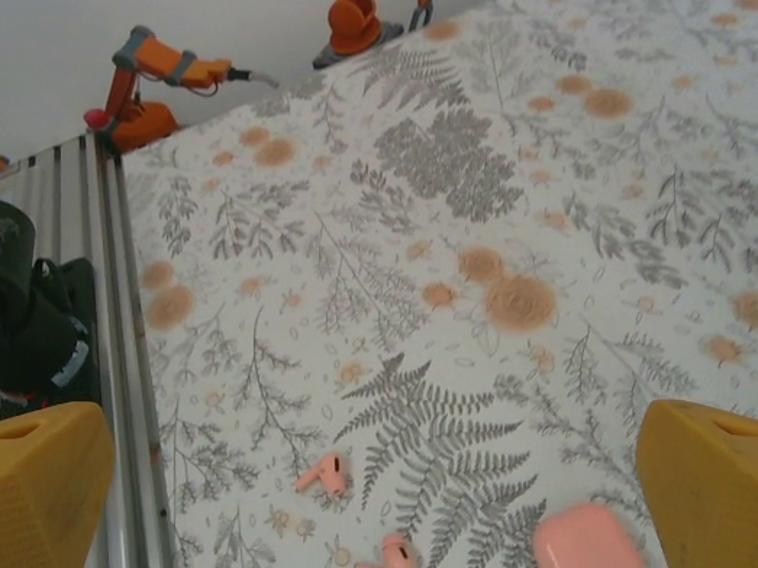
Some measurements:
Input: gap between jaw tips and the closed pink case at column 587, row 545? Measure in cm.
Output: 23.2 centimeters
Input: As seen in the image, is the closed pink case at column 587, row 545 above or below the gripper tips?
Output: below
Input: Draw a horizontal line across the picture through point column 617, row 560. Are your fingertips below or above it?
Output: above
